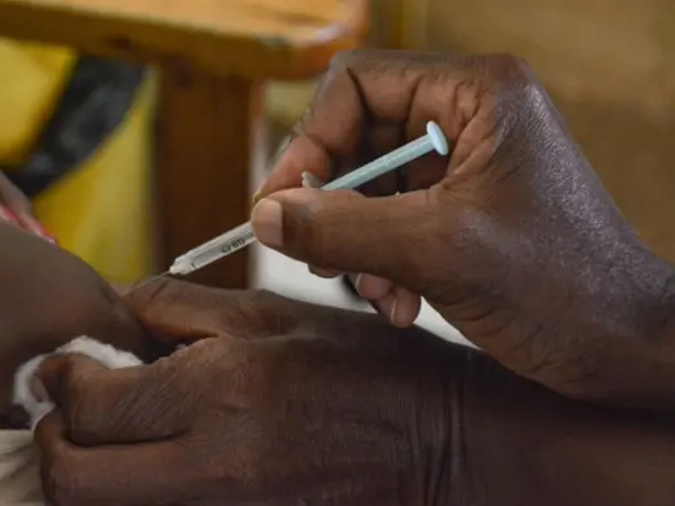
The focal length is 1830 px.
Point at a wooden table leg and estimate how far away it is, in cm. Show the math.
Pixel: (206, 166)
Edge pixels: (206, 74), (206, 283)
Size in the image = 283 − 74 = 209 px
Actual size ≈ 14.0 cm
Depth = focal length × actual size / size in the image = 1830 × 14.0 / 209 = 122.6 cm
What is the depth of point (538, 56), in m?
1.690
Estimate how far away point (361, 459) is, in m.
0.814
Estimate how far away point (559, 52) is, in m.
1.669
